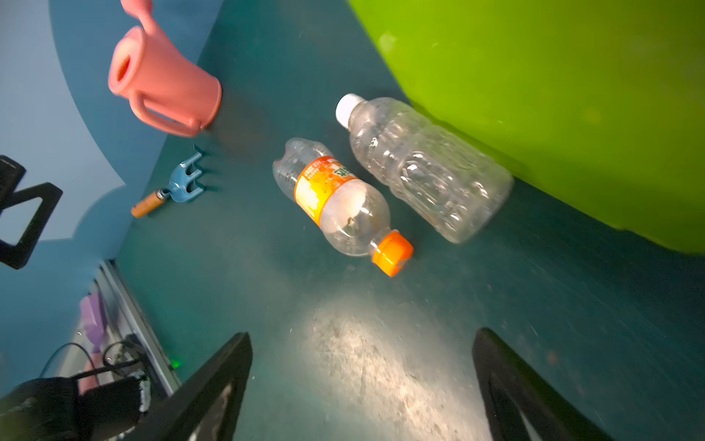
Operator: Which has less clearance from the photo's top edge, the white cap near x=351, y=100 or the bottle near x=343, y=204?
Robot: The white cap
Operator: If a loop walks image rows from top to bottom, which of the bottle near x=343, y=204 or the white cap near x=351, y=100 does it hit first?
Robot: The white cap
